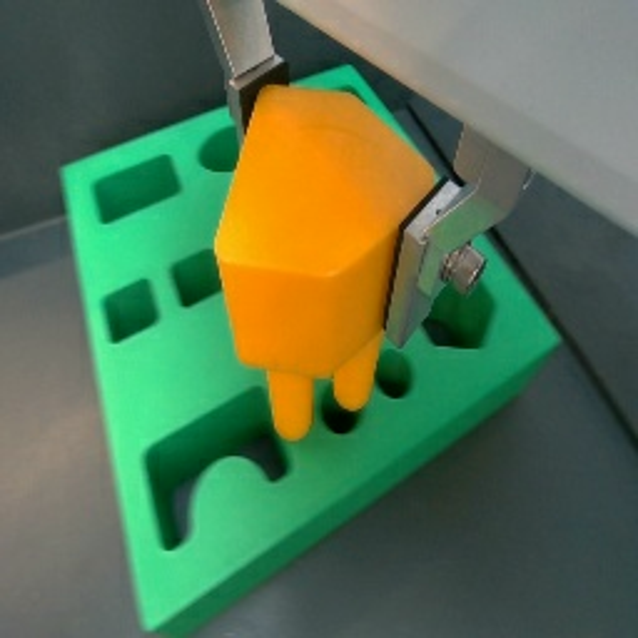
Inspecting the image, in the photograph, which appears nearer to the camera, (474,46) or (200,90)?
(474,46)

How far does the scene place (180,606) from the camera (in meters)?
0.154

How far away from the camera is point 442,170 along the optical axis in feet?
1.136

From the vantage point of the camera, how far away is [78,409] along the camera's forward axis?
9.44 inches

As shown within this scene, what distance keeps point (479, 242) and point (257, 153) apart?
169 mm

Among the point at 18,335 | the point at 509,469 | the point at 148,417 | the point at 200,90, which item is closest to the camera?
the point at 148,417

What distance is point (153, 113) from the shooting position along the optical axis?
0.981 feet

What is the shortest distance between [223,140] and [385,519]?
0.737ft

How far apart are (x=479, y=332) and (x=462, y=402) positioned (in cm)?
5.9

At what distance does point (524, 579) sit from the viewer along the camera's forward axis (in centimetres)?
20.7

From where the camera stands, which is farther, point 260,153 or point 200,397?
point 200,397

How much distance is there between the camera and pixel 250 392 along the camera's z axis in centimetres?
19.8

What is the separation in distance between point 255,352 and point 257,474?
0.065 metres

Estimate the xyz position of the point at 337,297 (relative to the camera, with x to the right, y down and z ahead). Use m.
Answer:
(0.007, -0.004, 0.112)

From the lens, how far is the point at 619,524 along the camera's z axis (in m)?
0.220

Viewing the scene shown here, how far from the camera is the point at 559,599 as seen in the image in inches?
8.00

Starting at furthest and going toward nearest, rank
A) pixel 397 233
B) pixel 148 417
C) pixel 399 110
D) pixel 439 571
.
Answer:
1. pixel 399 110
2. pixel 439 571
3. pixel 148 417
4. pixel 397 233

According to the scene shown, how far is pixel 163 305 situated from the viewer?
21.5 cm

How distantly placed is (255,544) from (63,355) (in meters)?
0.176

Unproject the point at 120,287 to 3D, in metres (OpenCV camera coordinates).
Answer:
(-0.108, -0.013, 0.220)

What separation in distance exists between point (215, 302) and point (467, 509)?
168 millimetres

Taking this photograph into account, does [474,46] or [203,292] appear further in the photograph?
[203,292]

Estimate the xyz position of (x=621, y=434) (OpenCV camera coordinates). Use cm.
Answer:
(19.6, 5.5, 24.3)
